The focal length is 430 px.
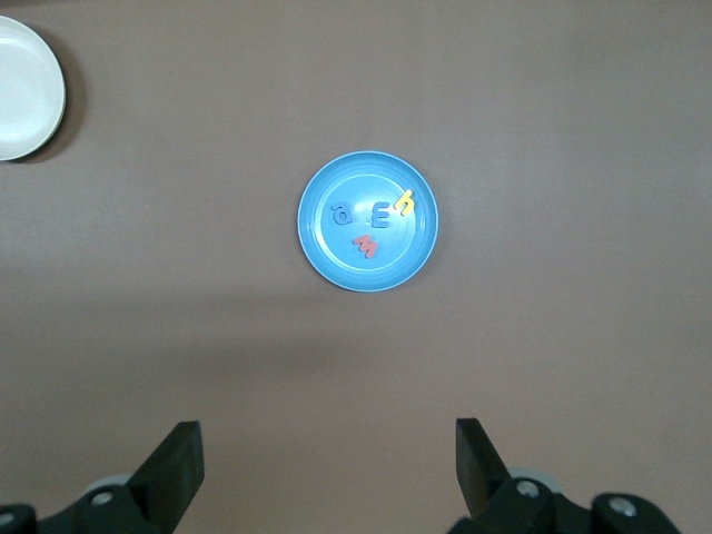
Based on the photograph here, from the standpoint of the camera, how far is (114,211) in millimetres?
633

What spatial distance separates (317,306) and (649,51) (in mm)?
593

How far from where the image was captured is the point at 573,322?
0.631 metres

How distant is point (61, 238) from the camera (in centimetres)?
63.8

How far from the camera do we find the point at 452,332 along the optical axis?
0.637m

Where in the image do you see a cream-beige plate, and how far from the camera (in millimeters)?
(22, 90), 613 millimeters

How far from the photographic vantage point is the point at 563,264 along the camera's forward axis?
2.051 ft

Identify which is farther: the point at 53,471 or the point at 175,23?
the point at 53,471

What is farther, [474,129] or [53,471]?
[53,471]

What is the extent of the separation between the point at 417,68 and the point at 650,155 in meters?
0.355

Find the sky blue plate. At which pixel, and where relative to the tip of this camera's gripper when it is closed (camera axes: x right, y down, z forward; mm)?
[335, 261], offset (-23, -70, 460)

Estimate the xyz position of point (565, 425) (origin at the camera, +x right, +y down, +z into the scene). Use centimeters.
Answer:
(31.2, 23.7, 64.5)

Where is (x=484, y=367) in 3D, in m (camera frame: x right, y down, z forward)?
(0.187, 0.147, 0.640)

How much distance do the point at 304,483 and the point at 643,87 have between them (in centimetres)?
76.6

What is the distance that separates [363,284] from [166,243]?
0.978ft

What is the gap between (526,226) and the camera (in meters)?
0.622

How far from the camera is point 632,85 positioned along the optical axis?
60.3 cm

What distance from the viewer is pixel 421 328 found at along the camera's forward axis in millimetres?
637
